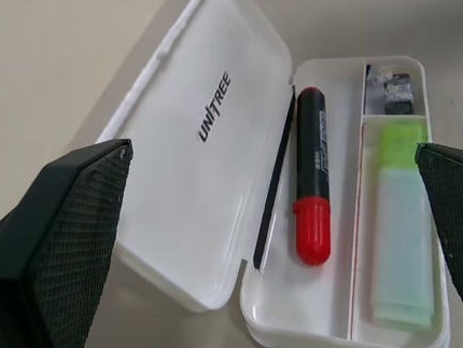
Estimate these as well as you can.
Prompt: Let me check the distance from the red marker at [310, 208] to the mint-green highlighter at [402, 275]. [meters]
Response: I get 0.053 meters.

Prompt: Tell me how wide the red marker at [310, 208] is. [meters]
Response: Close to 0.017 meters.

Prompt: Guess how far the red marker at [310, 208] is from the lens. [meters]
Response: Estimated at 0.217 meters.

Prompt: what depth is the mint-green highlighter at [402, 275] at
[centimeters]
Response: I'd say 19.3 centimeters.

